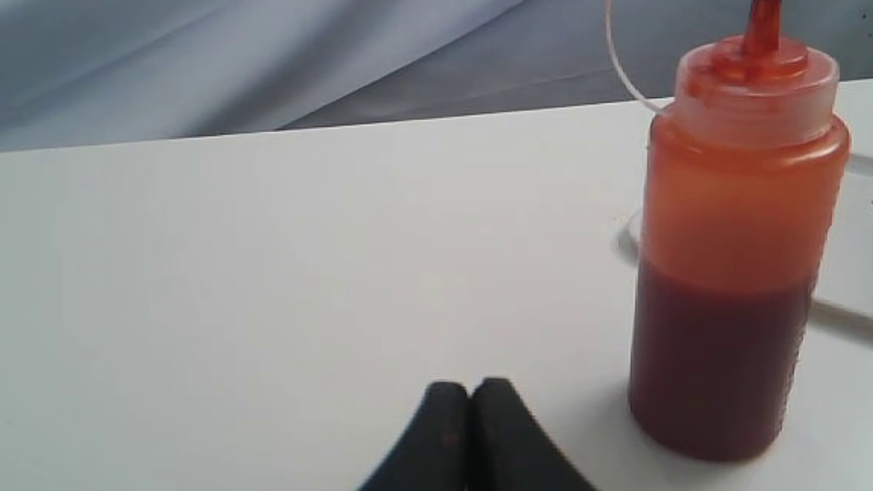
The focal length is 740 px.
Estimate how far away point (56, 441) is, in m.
0.39
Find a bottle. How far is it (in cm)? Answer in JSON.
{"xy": [747, 146], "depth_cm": 26.7}
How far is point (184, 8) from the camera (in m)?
1.04
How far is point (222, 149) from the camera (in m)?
0.68
